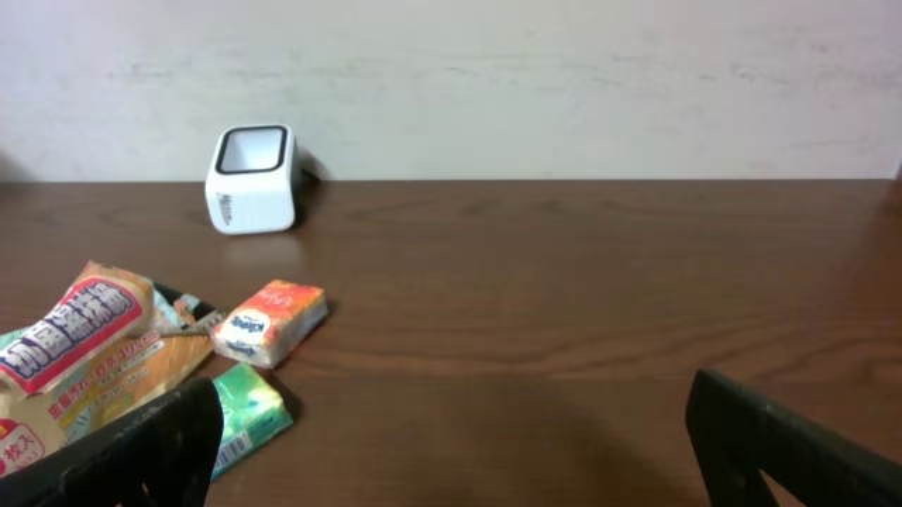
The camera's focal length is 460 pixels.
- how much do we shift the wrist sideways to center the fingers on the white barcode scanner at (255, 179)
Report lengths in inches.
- Left by 7.8 in
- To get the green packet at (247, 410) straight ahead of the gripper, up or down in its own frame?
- Down
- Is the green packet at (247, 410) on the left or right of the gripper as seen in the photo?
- Left
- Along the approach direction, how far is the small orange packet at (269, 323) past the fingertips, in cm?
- Roughly 19.3 cm
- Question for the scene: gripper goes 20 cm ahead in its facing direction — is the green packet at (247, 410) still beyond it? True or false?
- False
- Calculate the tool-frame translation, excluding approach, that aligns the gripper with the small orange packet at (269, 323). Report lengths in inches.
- Left by 4.9 in, down by 4.1 in
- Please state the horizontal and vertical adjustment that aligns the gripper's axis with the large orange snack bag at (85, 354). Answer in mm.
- Left by 206 mm, down by 89 mm
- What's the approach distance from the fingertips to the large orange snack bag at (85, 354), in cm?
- Roughly 13.6 cm
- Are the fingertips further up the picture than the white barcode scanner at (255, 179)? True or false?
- False
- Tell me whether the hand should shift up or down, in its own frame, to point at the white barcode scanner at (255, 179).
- Down
